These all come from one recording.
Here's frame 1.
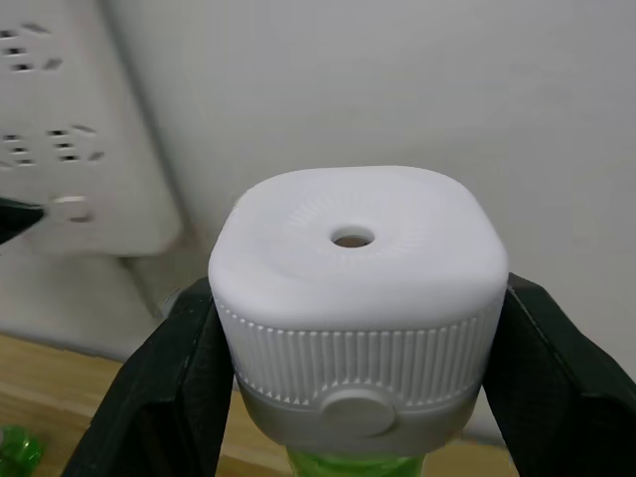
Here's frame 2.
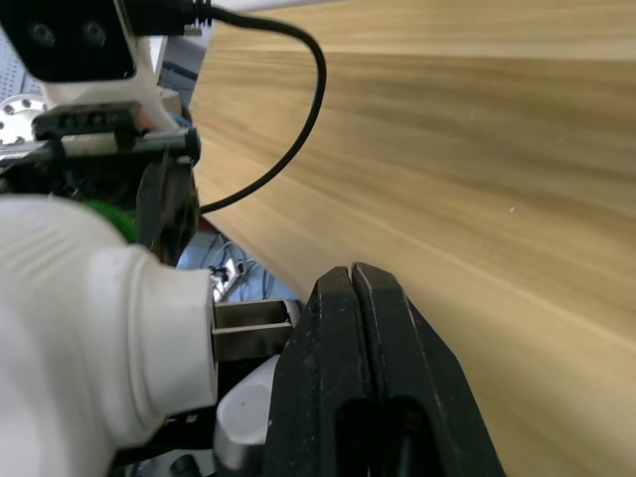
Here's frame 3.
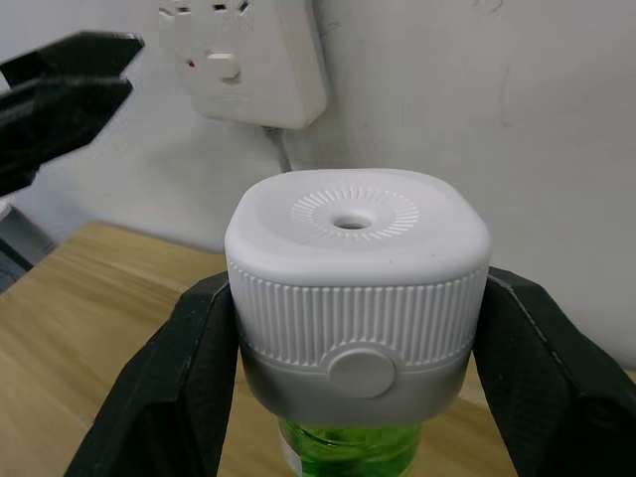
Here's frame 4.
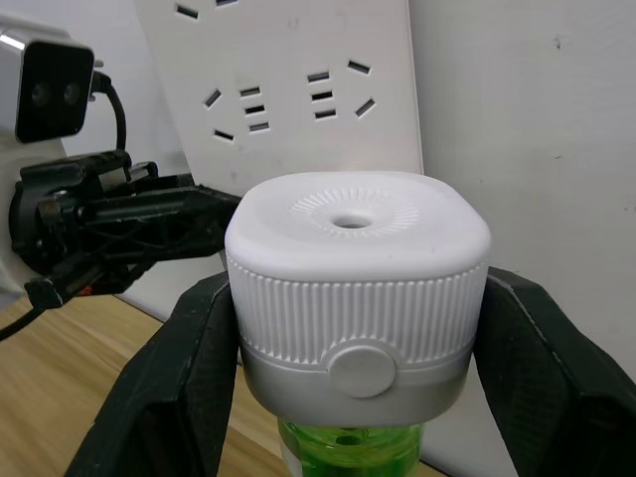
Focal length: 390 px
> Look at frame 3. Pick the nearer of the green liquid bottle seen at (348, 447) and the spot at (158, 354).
spot at (158, 354)
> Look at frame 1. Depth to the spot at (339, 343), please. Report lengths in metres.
0.06
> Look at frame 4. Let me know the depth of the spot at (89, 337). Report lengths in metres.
0.45
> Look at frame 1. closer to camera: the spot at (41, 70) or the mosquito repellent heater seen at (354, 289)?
mosquito repellent heater seen at (354, 289)
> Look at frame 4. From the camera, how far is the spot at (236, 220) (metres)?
0.08
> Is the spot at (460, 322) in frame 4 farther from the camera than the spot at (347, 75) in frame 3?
no
